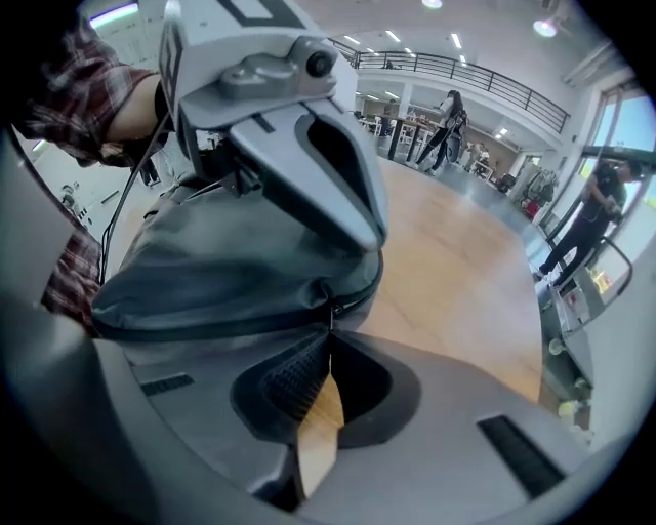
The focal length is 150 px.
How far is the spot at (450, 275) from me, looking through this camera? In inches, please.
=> 8.7 in
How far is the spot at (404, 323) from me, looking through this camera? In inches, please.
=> 6.5 in
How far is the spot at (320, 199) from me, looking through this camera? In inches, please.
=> 3.1 in
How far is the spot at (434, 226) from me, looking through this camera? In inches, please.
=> 12.4 in
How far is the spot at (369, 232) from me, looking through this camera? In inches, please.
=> 3.6 in
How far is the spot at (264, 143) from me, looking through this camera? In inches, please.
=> 2.5 in
